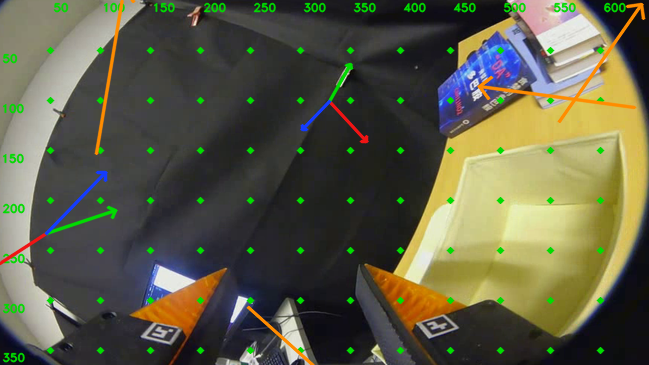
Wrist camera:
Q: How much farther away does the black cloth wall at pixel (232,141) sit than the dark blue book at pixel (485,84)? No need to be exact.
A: Approx. 433 millimetres.
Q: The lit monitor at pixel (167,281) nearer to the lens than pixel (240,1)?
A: Yes.
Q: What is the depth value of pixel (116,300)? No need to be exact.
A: Approx. 591 millimetres.
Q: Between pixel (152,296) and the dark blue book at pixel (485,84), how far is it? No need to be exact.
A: Approx. 1144 millimetres.
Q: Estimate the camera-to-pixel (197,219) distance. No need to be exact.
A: Approx. 747 millimetres.
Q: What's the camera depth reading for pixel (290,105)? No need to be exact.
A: Approx. 879 millimetres.
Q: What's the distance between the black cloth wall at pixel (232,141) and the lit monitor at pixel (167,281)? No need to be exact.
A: Approx. 613 millimetres.
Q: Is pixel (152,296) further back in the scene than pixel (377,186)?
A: No.
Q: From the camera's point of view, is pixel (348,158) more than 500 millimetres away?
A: Yes.
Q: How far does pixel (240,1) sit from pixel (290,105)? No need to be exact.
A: Approx. 616 millimetres.
